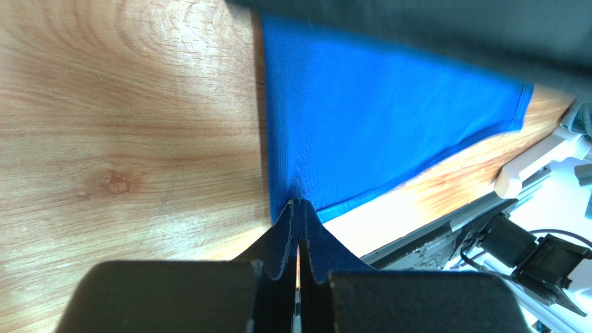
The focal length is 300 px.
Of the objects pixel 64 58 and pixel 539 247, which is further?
pixel 539 247

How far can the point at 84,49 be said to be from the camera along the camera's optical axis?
0.233 feet

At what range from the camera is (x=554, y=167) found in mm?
646

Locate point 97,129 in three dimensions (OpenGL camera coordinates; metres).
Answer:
(-0.056, 0.011, -0.082)

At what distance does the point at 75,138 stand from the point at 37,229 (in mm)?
31

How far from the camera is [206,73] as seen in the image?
92 mm

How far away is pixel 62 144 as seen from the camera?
0.259 ft

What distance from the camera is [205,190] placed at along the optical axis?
4.58 inches

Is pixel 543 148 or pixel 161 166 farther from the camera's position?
pixel 543 148

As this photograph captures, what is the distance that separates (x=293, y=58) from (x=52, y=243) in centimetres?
9.8

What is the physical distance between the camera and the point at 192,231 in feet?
0.406

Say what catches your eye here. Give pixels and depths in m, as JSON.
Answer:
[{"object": "cloth", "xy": [361, 118], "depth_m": 0.148}]

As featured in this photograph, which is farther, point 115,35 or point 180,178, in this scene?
point 180,178

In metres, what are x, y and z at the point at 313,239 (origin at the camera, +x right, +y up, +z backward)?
(0.004, -0.022, -0.094)

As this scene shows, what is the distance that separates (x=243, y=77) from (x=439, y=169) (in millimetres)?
206

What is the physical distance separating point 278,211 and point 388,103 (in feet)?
0.257

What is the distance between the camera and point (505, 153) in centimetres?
34.7

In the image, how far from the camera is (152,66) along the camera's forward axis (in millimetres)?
82
